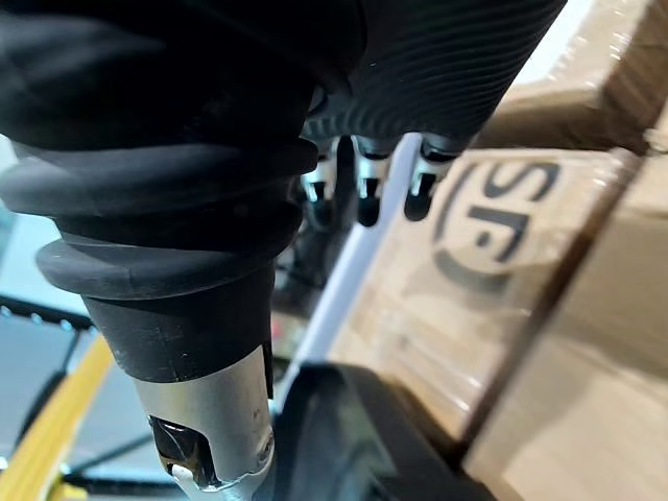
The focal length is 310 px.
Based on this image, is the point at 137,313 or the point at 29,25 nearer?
the point at 29,25

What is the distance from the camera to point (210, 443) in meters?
0.083

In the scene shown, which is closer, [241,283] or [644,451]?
[241,283]

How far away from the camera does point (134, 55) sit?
0.125 ft

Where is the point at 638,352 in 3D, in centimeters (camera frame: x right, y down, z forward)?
(10.2, 2.9, 10.0)

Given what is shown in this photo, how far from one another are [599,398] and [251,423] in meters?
0.115

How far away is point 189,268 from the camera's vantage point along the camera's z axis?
0.054 meters

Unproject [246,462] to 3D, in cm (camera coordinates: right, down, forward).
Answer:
(-2.3, 5.9, 9.2)

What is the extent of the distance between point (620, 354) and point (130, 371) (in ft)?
0.483

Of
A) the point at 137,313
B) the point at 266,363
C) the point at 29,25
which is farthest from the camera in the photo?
the point at 266,363

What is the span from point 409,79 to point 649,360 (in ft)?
0.372

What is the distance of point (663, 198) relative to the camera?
10.7 cm

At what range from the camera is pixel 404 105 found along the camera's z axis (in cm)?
8.2

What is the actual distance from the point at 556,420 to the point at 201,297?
0.431 feet

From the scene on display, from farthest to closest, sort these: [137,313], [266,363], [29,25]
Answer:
[266,363] > [137,313] > [29,25]

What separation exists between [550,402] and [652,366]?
3.5 cm

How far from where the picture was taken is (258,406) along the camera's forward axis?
8.8 centimetres

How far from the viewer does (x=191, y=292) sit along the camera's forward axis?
0.061 m

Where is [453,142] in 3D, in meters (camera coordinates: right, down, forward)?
(0.045, -0.042, 0.109)

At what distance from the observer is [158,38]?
0.126 feet

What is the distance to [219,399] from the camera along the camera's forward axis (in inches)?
3.08

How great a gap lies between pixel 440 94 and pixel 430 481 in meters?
0.134
